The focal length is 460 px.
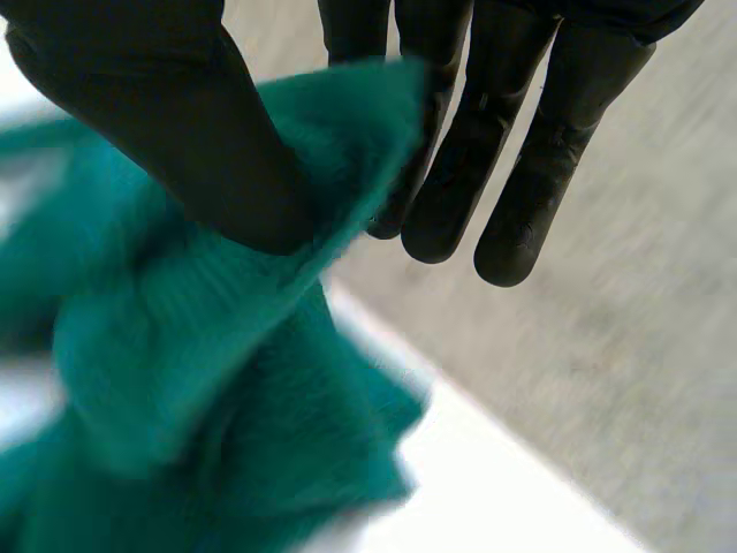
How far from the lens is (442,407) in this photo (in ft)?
1.490

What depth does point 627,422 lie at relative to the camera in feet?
1.573

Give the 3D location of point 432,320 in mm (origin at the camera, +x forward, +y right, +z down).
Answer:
(527, 79, 56)

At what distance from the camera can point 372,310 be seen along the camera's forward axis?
1.787 ft

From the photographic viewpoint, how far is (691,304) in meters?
0.454

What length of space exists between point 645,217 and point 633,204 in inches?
0.67

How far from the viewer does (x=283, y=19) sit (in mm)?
544

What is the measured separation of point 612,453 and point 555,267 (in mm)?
210

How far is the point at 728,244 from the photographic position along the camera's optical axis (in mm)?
441

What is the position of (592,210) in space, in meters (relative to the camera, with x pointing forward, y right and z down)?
(0.471, 0.238, -0.065)

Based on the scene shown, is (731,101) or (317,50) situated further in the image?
(317,50)

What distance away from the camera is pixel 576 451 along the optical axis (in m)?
0.496

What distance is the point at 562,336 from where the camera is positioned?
49.0cm

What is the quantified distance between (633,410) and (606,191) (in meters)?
0.233

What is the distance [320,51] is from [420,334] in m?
0.355

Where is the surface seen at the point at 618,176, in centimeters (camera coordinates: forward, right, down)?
(46.2, 26.1, -9.8)

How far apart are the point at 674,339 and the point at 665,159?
18.2 centimetres

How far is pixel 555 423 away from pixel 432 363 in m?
0.149

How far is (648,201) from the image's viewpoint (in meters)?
0.456

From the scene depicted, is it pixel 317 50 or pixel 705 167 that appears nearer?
pixel 705 167
